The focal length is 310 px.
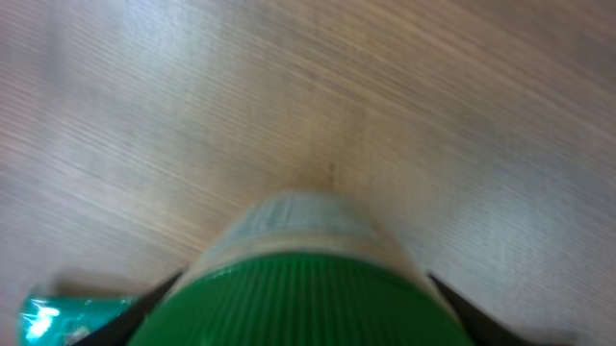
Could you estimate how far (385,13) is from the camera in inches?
4.89

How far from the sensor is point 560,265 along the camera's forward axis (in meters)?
0.15

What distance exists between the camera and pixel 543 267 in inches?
5.94

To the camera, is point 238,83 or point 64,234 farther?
point 64,234

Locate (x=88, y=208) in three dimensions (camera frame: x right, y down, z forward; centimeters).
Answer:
(-10.7, 1.8, 15.3)

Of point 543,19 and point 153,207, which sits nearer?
point 543,19

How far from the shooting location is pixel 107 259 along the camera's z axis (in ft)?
0.53

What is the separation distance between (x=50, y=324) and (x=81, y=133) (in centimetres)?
9.6

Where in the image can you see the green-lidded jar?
[299,303]

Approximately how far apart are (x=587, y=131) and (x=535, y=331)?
0.342 ft

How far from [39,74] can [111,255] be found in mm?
91

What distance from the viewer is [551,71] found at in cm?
12.7

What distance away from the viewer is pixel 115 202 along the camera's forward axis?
151 mm

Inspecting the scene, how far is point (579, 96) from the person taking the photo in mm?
129

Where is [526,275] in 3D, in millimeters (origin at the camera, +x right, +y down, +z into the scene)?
(109, 51, 152)

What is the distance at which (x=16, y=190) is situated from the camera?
15.2cm

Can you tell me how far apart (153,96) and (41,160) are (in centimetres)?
6.6
